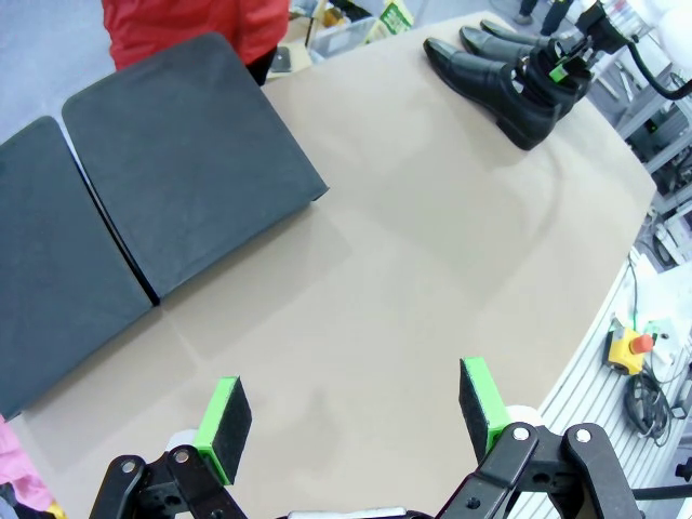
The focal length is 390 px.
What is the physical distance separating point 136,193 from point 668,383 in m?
1.100

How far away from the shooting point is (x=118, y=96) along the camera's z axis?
342 mm

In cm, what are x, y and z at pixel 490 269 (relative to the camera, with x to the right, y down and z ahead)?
(19.3, 0.5, 51.4)

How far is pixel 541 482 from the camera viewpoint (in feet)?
0.287

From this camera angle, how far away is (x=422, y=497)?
15.36 inches

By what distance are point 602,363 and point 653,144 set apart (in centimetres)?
202.5

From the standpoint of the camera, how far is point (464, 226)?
0.528 m

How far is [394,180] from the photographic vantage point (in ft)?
1.725

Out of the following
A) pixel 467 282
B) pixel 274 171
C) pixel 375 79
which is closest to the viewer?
pixel 274 171

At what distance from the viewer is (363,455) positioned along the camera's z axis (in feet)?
1.293

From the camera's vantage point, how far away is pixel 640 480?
603 millimetres

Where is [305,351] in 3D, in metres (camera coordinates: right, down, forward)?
(-0.047, 0.094, 0.420)

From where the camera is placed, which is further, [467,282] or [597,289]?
[597,289]

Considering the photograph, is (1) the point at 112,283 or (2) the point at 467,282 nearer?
(1) the point at 112,283

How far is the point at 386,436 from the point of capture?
408 millimetres

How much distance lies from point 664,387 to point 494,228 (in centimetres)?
65.5

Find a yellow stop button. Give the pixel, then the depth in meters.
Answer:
(626, 348), 0.631 meters

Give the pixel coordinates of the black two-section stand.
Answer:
[185, 174]

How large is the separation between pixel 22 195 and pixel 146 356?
0.718 ft
